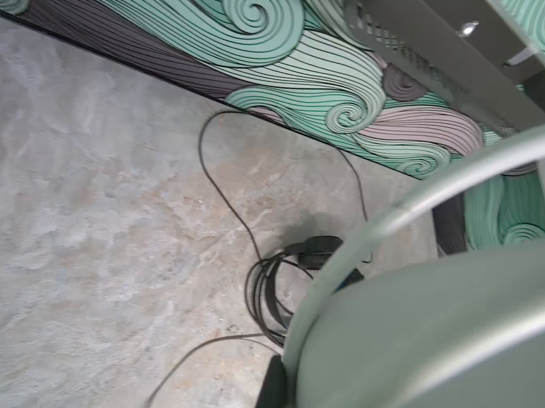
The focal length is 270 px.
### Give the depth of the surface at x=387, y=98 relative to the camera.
Maybe 585mm.

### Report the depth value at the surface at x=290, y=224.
Estimated at 583mm.

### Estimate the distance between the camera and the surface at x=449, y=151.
About 738mm.

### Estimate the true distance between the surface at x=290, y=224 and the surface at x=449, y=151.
I'd say 523mm.

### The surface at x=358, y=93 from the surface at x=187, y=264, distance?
Estimated: 477mm.

